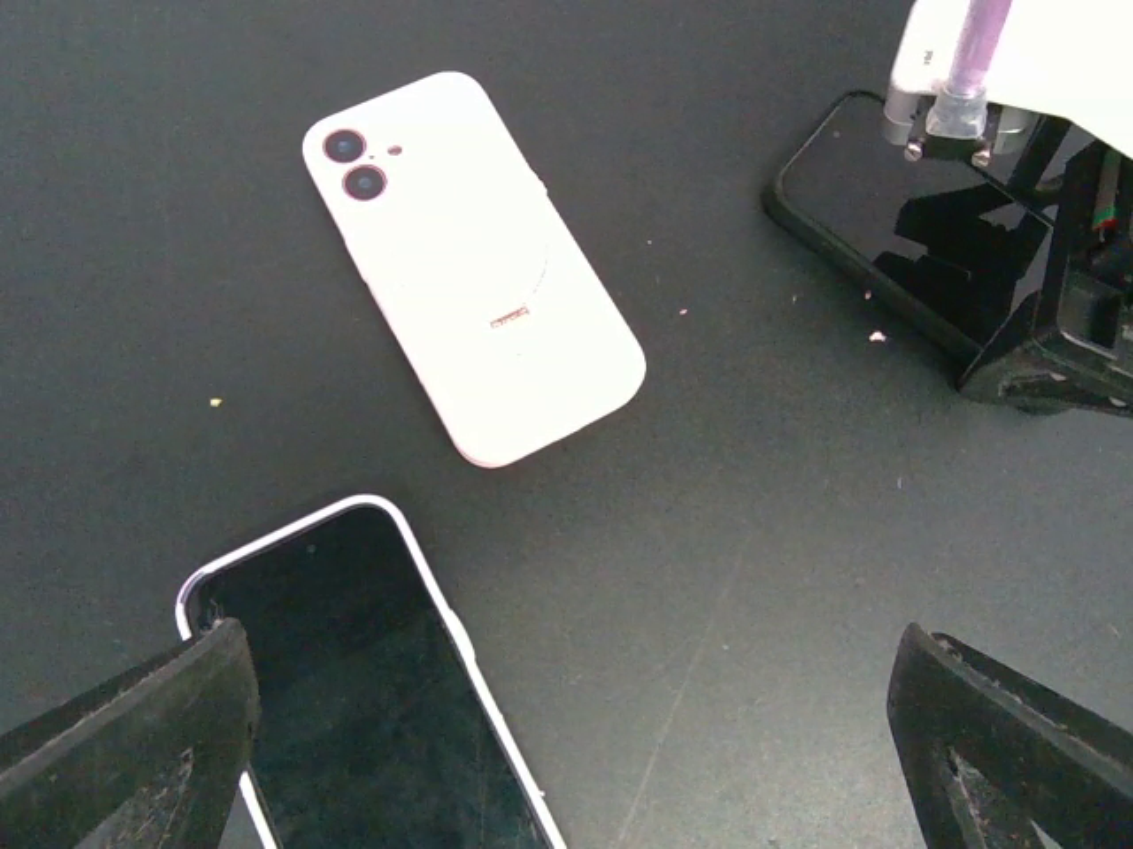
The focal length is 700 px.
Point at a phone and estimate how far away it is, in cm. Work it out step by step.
Position in the image: (383, 747)
Opposite edges: (250, 767), (475, 662)
Apparent size = √((475 - 250)² + (767 - 662)²) = 248 px
Actual size ≈ 7.3 cm
Depth = focal length · actual size / apparent size = 700 · 7.3 / 248 = 20.6 cm
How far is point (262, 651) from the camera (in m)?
0.215
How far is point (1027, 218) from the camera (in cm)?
29.7
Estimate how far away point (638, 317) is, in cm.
26.9
